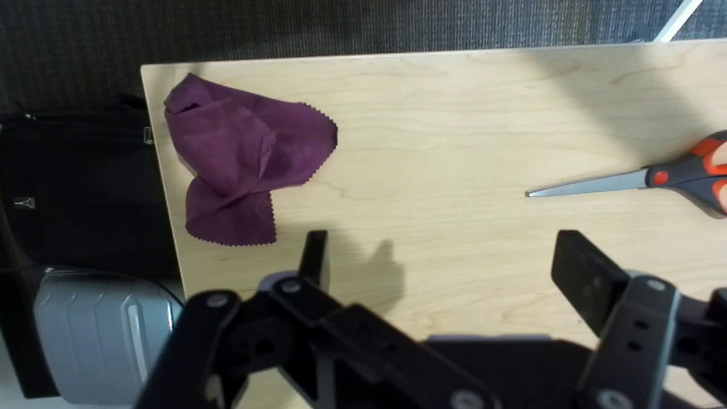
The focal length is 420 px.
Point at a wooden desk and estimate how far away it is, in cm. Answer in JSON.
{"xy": [431, 113], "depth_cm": 31.7}
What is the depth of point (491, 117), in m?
0.321
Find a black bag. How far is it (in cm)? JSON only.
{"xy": [84, 193], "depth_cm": 84.9}
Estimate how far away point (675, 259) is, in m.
0.369
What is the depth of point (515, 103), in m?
0.319
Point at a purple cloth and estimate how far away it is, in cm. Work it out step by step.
Location: (228, 153)
Edge pixels: (218, 244), (258, 95)
Size in the image = √((258 - 218)² + (244 - 95)²) = 154 px
Real size ≈ 11.0 cm
Depth = focal length × real size / size in the image = 420 × 11.0 / 154 = 30.0 cm
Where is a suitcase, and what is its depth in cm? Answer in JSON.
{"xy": [108, 334], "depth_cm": 95.3}
